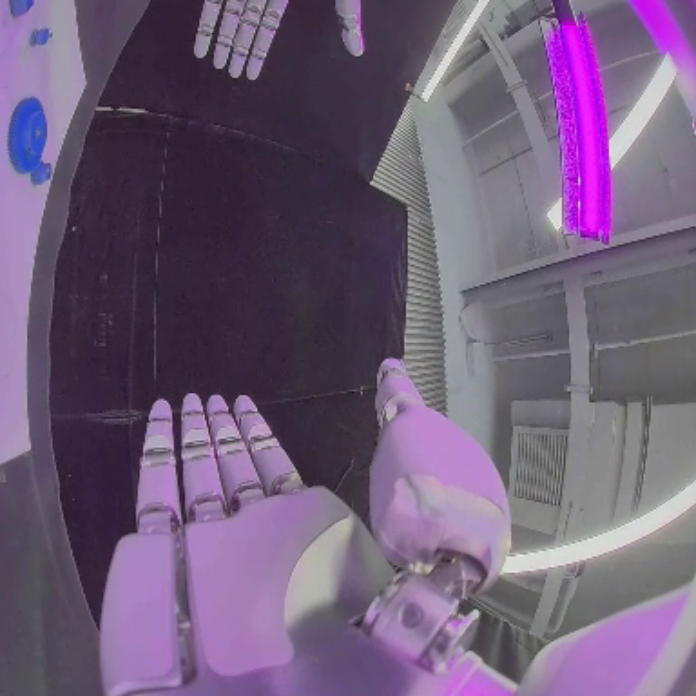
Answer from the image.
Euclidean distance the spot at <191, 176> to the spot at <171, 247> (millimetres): 197
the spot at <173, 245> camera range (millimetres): 556
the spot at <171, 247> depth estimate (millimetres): 553
